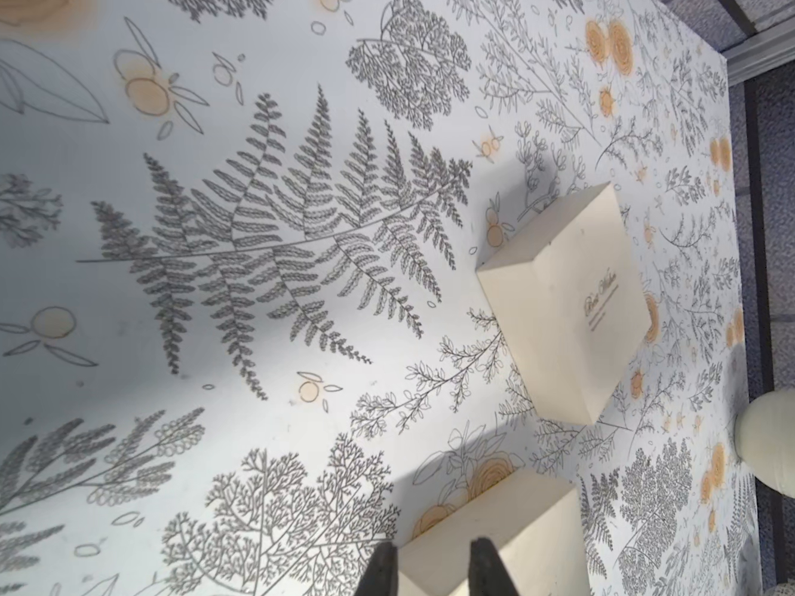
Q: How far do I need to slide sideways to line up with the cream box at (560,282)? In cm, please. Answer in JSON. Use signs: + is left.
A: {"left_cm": -6.5}
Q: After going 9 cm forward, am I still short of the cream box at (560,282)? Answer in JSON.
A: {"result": true}
